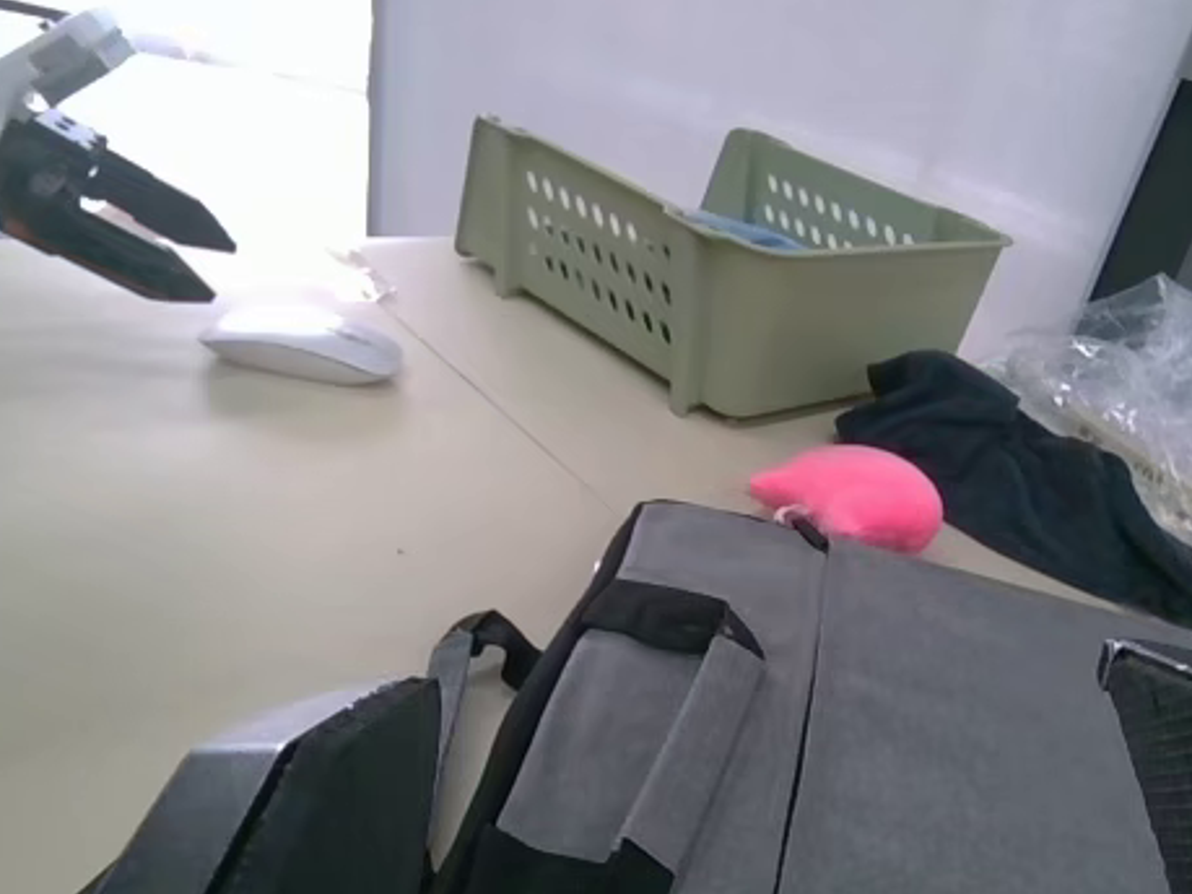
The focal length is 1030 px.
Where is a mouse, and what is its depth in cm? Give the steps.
Location: (299, 341)
Edge pixels: (214, 324), (400, 361)
Span in pixels = √((400 - 214)² + (361 - 324)²) = 190 px
True span ≈ 10.2 cm
Depth = focal length · true span / span in pixels = 1030 · 10.2 / 190 = 55.3 cm
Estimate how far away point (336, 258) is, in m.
0.74
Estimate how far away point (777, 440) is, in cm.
63.5
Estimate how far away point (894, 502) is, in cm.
50.0
